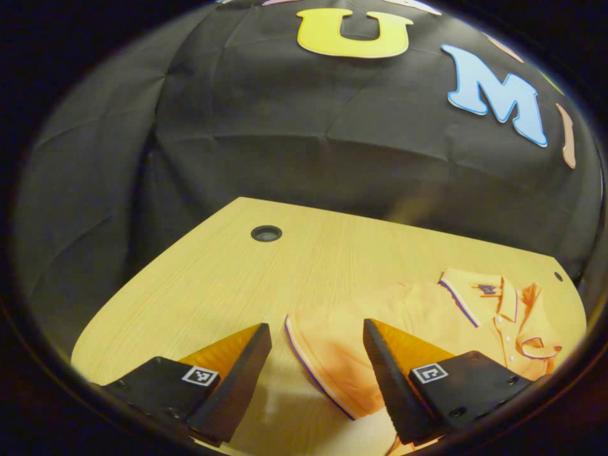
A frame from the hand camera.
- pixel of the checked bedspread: checked bedspread not found
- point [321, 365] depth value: 15.8 centimetres
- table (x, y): [214, 285]
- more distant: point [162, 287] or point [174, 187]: point [174, 187]
